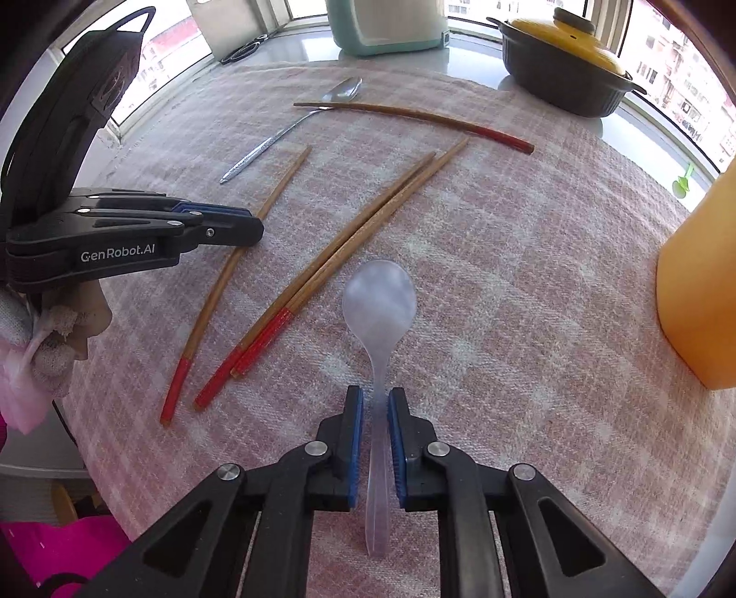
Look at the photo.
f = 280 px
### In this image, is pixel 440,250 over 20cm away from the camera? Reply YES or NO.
NO

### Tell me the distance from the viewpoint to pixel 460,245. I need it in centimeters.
approx. 14.6cm

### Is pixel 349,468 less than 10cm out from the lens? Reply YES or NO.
YES

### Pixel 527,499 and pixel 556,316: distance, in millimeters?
approx. 106mm

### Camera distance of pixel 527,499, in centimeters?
approx. 5.4cm

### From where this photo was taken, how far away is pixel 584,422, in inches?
approx. 4.3in

